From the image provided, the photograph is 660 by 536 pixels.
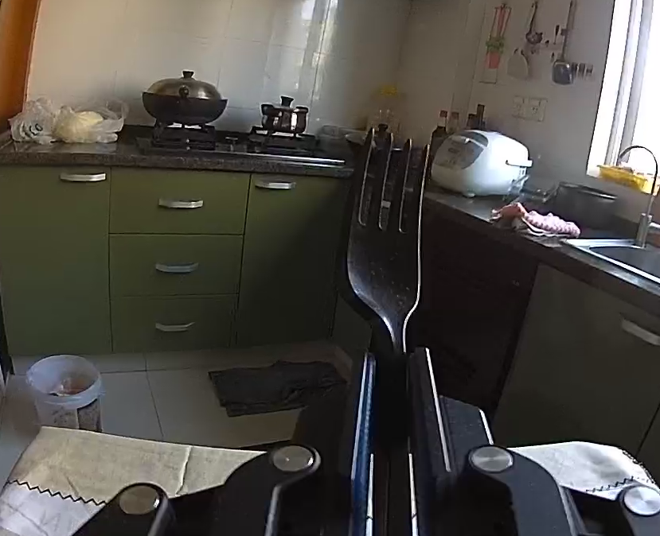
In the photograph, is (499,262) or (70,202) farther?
(70,202)

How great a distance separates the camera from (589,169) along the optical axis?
1.482 m

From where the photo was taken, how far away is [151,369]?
5.650 ft

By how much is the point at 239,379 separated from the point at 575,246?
4.055ft

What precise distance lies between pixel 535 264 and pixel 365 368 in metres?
1.041

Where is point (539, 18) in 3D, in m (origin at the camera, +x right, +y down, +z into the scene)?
(0.793, -0.972, 1.599)

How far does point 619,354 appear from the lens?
844 mm

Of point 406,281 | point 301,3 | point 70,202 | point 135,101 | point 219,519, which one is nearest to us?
point 219,519

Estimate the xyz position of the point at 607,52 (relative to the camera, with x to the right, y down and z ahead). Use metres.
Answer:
(0.937, -0.739, 1.364)

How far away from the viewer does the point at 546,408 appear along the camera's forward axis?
1.019 metres

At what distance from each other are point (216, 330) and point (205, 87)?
87.7cm

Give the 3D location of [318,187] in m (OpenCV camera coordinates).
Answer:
(-0.044, -0.285, 1.723)

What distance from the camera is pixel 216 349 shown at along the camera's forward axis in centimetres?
179.2

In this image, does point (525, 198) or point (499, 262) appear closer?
point (499, 262)

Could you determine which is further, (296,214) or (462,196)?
(296,214)

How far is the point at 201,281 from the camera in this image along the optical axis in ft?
5.481

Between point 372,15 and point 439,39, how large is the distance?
13.85 inches

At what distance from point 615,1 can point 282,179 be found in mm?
1343

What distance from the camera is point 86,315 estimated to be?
60.35 inches

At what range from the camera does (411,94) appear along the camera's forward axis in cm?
218.8

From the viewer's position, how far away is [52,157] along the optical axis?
130.8 cm

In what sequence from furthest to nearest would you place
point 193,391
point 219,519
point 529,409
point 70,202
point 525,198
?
point 193,391, point 525,198, point 70,202, point 529,409, point 219,519

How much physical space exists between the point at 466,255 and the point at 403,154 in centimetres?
114.7
